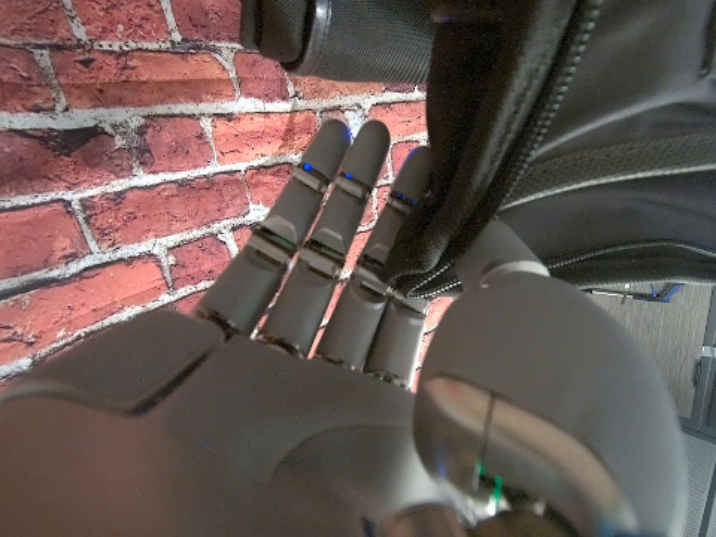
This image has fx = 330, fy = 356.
- From where this photo was taken, how far away is the spot at pixel (54,228) (centimetres)?
- Looks like 36.5 centimeters.
- How far back from the lens is the spot at pixel (200,145) (centimetres)?
- Approximately 45.2 centimeters.
- Find the distance between the spot at pixel (99,76) and the camera. Measure in centimetres.
- 38.5 centimeters.
- distance camera the spot at pixel (121,69)
Measure in centimetres.
- I'd say 39.6 centimeters.
